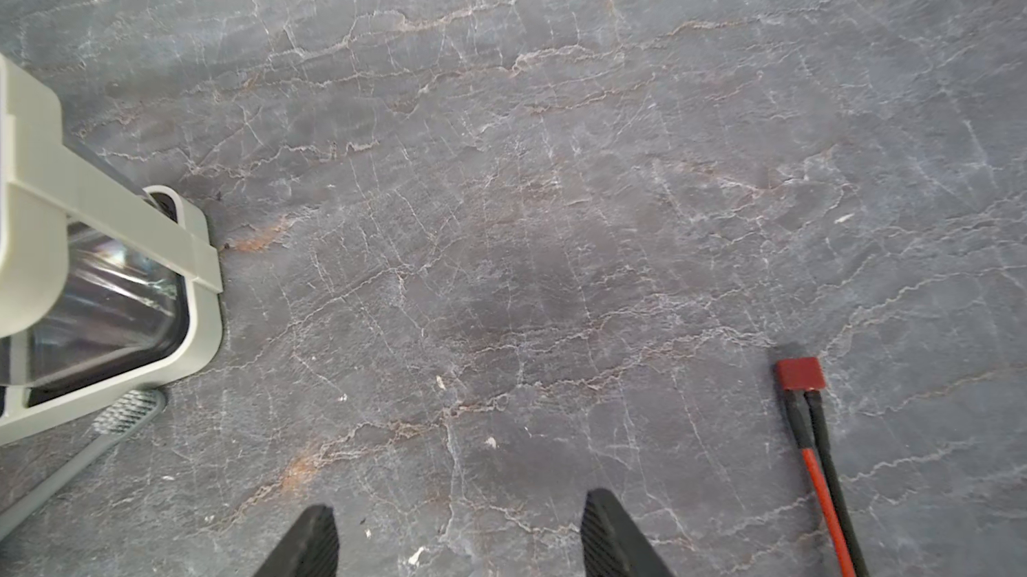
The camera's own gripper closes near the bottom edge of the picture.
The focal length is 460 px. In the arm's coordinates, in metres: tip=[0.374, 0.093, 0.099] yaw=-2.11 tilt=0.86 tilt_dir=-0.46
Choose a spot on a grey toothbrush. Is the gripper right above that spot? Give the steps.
Grey toothbrush: at (133, 404)
Where the gripper would land: (473, 513)
Offset right in the image ≈ -0.140 m
Offset up in the image ≈ 0.037 m
Image right, in the arm's axes = (cos(yaw), sin(yaw)) = (cos(-2.11), sin(-2.11)) = (-0.513, -0.858)
Image up, in the arm's axes = (-sin(yaw), cos(yaw)) = (0.858, -0.513)
Move = offset right × image right + offset up × image up = -0.140 × (-0.513, -0.858) + 0.037 × (0.858, -0.513) = (0.104, 0.101) m
Goal = tip + move = (0.374, 0.093) + (0.104, 0.101) = (0.478, 0.194) m
Distance to move = √(0.104² + 0.101²) = 0.145 m
Lined up (within 0.02 m)? 0.145 ≥ 0.02, so no
